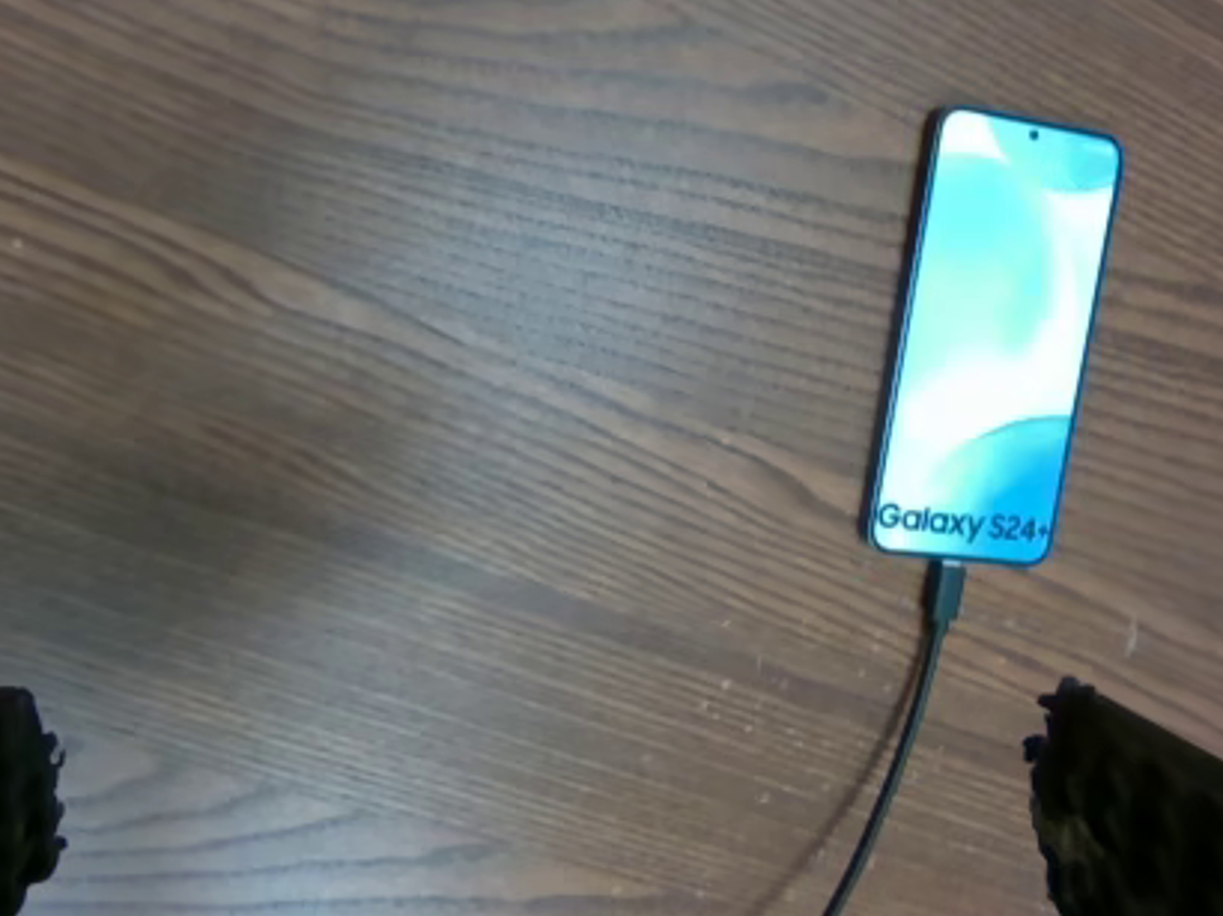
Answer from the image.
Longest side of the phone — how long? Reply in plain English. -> It measures roughly 156 mm.
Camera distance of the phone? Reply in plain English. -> It's 336 mm away.
